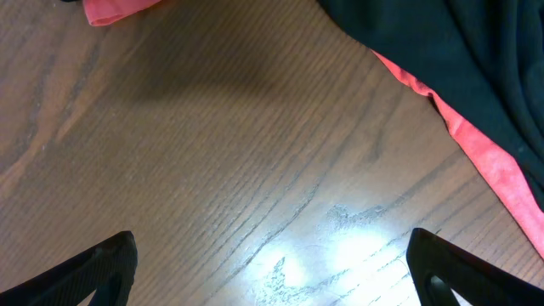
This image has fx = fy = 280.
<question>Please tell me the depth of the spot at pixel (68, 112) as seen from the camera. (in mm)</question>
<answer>196 mm</answer>
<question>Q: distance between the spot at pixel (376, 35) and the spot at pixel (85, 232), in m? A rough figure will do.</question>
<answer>0.25 m</answer>
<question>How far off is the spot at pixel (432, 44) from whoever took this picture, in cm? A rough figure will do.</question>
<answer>18 cm</answer>
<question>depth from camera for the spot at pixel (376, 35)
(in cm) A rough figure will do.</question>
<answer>18 cm</answer>
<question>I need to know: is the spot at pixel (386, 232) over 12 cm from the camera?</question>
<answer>yep</answer>
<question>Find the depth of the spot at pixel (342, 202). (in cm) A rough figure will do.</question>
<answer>20 cm</answer>
